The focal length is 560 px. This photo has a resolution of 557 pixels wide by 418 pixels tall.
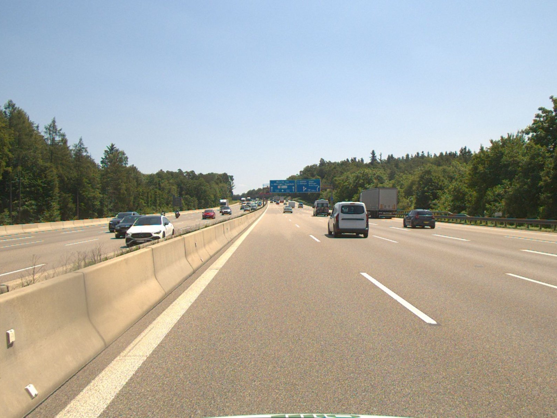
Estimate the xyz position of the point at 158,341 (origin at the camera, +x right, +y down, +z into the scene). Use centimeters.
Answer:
(-137, 144, 646)

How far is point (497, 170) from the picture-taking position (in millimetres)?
66285

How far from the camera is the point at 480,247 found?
22299 mm

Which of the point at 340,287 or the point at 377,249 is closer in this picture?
the point at 340,287

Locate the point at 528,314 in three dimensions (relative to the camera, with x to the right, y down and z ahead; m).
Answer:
(3.68, 1.48, 8.26)

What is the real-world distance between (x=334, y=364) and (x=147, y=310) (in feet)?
11.3

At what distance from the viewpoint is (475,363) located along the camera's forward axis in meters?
5.59

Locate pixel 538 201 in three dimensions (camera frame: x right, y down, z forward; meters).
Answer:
(23.76, -0.65, 51.00)

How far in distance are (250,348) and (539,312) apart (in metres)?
4.89

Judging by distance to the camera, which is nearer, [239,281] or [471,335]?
[471,335]

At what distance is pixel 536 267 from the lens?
1490 centimetres

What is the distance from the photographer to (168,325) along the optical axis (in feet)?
23.9

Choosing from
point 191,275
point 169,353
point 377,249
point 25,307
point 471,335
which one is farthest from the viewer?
point 377,249

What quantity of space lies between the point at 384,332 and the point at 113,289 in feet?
11.1

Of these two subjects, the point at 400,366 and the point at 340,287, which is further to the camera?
the point at 340,287

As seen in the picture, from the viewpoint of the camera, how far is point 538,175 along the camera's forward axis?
52237 mm

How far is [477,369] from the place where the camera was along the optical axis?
5471 mm

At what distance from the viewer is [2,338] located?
4010mm

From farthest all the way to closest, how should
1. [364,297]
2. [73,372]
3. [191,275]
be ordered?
[191,275] > [364,297] > [73,372]

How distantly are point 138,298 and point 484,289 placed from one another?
662cm

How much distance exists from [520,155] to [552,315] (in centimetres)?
5186

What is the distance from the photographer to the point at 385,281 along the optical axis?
1194cm

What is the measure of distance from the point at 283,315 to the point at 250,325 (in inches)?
35.7
